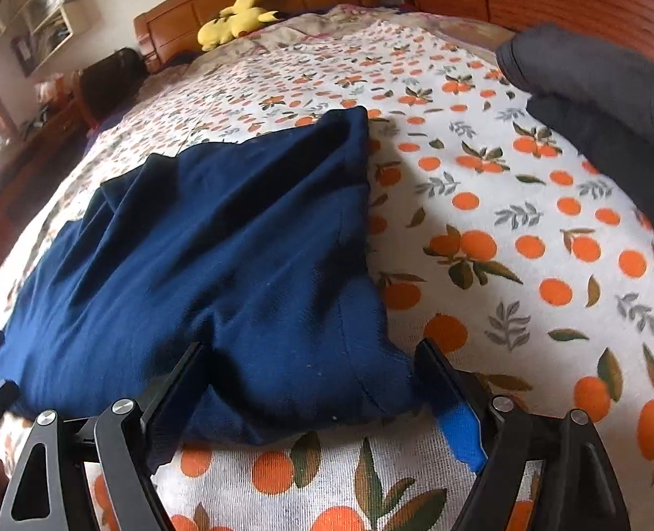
Query: What's nearer the camera in this picture, the spot at pixel (365, 434) or the spot at pixel (454, 428)?
Options: the spot at pixel (454, 428) | the spot at pixel (365, 434)
Result: the spot at pixel (454, 428)
Query: How far from the camera would you say the spot at pixel (127, 221) is?
Options: 0.11 m | 0.23 m | 0.05 m | 0.48 m
Result: 0.23 m
Query: Camera distance of the spot at pixel (477, 150)?
Options: 0.24 m | 0.11 m | 0.16 m
Result: 0.24 m
Query: What depth would a depth sensor at the camera report for the spot at pixel (228, 202)?
Options: 0.10 m | 0.20 m
Result: 0.20 m
Query: I want to know how far the spot at pixel (260, 314) is from the camera.
Options: 0.03 m | 0.06 m | 0.02 m | 0.12 m
Result: 0.12 m
Query: How much distance separates the camera from the spot at pixel (268, 368)?
Options: 0.19 m | 0.34 m | 0.10 m
Result: 0.10 m
Query: The spot at pixel (228, 202) to the spot at pixel (127, 221), how far?
Options: 0.12 m | 0.23 m
Result: 0.12 m
Query: Give the 3D distance separating the spot at pixel (260, 314) and the spot at pixel (365, 434).
Options: 0.03 m | 0.07 m
Result: 0.07 m
